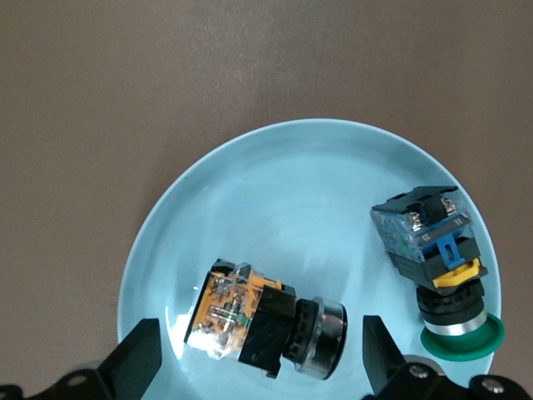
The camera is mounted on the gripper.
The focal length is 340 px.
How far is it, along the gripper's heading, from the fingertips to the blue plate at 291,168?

Still 1.7 centimeters.

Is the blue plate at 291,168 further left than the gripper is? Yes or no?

No.

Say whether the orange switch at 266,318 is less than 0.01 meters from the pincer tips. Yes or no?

No.

